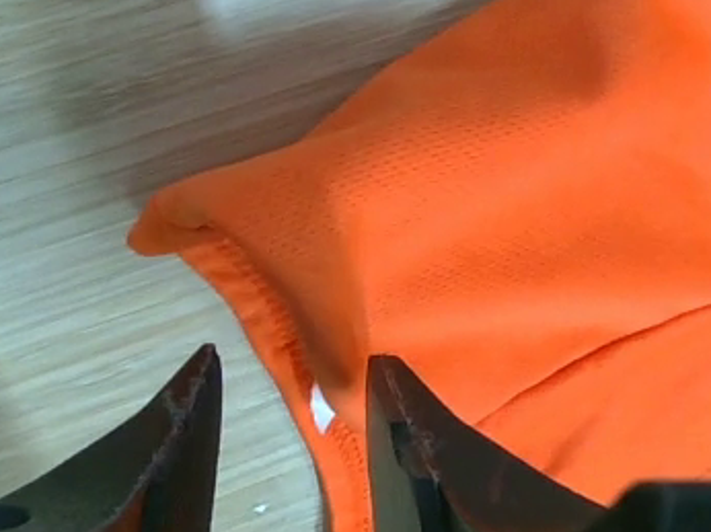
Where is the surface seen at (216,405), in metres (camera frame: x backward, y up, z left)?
(-0.135, -0.024, 0.023)

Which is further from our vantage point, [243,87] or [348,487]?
[348,487]

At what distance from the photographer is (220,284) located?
17.0cm

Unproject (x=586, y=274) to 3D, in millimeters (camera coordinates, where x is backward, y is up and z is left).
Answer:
(-191, -2, -54)

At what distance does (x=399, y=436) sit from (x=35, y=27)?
97mm

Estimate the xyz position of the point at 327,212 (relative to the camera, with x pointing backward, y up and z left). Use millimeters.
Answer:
(-158, 10, 6)

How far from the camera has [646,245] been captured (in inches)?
7.62

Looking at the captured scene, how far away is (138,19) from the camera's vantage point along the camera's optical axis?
0.15 meters

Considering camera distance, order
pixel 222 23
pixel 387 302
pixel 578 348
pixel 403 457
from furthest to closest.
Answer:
pixel 578 348 → pixel 387 302 → pixel 222 23 → pixel 403 457

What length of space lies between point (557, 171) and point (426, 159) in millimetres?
31

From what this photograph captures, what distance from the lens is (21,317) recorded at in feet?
0.56

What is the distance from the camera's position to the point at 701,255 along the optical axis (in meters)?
0.20

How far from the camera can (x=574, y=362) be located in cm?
21.6

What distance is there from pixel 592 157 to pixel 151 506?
0.13m

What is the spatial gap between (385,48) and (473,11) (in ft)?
0.07

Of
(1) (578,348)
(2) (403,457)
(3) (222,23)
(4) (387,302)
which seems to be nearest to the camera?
(2) (403,457)

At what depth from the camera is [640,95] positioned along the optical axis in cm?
17.0

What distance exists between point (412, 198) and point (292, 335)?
4.2 cm

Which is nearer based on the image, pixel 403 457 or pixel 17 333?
pixel 403 457

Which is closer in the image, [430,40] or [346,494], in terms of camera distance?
[430,40]

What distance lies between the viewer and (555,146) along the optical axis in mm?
169

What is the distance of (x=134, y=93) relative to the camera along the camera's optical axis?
15.3cm

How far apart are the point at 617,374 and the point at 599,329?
0.03 m
